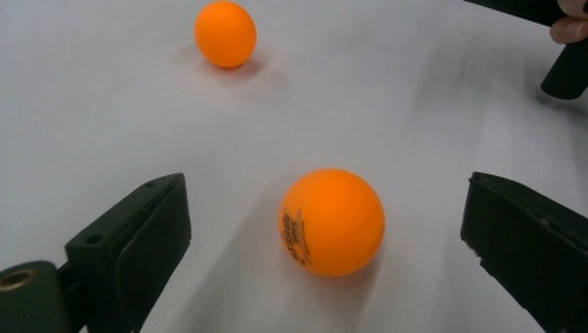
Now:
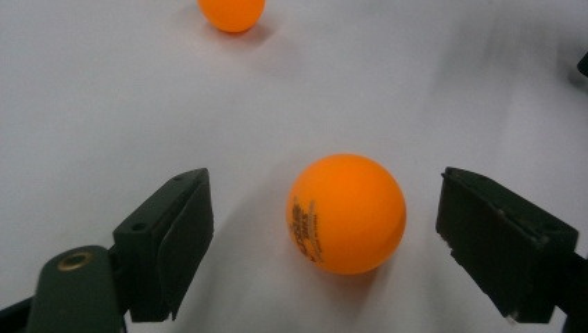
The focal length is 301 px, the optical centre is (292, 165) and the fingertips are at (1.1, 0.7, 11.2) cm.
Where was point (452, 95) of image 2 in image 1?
[430, 115]
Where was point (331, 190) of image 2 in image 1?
[316, 198]
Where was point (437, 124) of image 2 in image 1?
[417, 141]
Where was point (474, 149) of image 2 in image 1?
[452, 162]
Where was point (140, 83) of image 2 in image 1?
[144, 115]
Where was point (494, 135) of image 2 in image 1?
[470, 149]
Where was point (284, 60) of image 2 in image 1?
[275, 90]
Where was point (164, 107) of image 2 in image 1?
[166, 135]
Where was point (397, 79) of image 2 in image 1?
[378, 103]
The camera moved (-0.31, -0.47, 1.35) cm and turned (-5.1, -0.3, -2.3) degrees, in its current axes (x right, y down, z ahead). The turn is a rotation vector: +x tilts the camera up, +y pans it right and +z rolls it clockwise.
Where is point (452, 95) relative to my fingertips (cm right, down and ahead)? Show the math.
Match in image 1: (430, 115)
Lens distortion: small
Without the rotation = (430, 115) rotated by (5.1, 0.3, 2.3) degrees = (437, 93)
Disparity in x = 437 - 452 = -15 px
Pixels from centre = 437 - 292 = 145 px
Depth = (focal length * move right - pixels from centre * move ahead) / disparity = (301 * (-0.31) - 145 * 1.35) / (-15) = (-93.31 - 195.75) / (-15) = -289.06 / (-15) = 19.3 cm
Right of the camera = (x - centre x) * depth / focal length = (452 - 292) * 19.3 / 301 = 10.3 cm
Down from the camera = (y - centre y) * depth / focal length = (95 - 165) * 19.3 / 301 = -4.5 cm
From the fingertips = (right, down, depth) - fingertips = (10.3, -4.5, 19.3) - (1.1, 0.7, 11.2) = (9.2, -5.2, 8.1) cm
Is that point where the fingertips would close? no
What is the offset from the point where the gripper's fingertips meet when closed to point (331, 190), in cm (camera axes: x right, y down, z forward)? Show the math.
Match in image 1: (316, 198)
Lens distortion: small
Without the rotation = (316, 198) rotated by (5.1, 0.3, 2.3) degrees = (317, 172)
Disparity in y = 172 - 190 = -18 px
Pixels from centre = 172 - 165 = 7 px
Depth = (focal length * move down - pixels from centre * move ahead) / disparity = (301 * (-0.47) - 7 * 1.35) / (-18) = (-141.47 - 9.45) / (-18) = -150.92 / (-18) = 8.4 cm
Right of the camera = (x - centre x) * depth / focal length = (331 - 292) * 8.4 / 301 = 1.1 cm
Down from the camera = (y - centre y) * depth / focal length = (190 - 165) * 8.4 / 301 = 0.7 cm
From the fingertips = (right, down, depth) - fingertips = (1.1, 0.7, 8.4) - (1.1, 0.7, 11.2) = (0.0, 0.0, -2.8) cm
Is that point where the fingertips would close? maybe
